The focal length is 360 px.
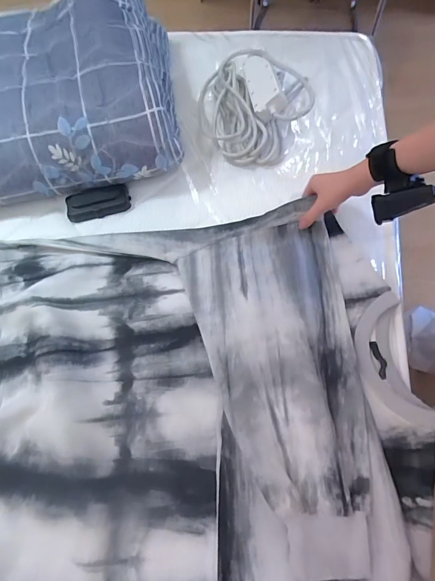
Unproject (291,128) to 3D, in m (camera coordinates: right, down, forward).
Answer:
(0.141, -0.309, 0.685)

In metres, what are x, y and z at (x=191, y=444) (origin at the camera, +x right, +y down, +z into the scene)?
(-0.034, 0.202, 0.468)

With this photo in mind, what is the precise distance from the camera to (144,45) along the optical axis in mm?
607

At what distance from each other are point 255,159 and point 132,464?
0.526 meters

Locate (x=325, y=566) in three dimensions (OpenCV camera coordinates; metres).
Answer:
(0.117, 0.299, 0.388)

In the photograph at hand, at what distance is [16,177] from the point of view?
58.2 cm

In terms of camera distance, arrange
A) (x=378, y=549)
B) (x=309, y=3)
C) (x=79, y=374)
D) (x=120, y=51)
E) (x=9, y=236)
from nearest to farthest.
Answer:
1. (x=378, y=549)
2. (x=79, y=374)
3. (x=120, y=51)
4. (x=9, y=236)
5. (x=309, y=3)

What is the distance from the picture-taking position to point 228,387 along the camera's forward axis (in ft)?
1.556

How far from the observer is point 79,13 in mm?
570

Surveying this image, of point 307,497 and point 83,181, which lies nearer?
point 307,497

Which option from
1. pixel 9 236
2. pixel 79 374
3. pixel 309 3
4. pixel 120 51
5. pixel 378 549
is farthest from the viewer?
pixel 309 3

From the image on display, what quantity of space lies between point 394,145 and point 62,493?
59.6 cm

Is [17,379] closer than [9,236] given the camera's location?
Yes

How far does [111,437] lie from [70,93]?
51.8 cm

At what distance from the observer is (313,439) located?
1.437ft

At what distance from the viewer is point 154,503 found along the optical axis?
0.446 m

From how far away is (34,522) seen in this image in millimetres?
456

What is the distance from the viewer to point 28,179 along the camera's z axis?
1.926ft

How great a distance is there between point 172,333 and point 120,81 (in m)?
0.395

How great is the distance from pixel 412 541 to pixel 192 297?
0.419 m

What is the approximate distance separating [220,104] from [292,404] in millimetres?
564

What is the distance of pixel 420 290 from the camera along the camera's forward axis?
43.09 inches
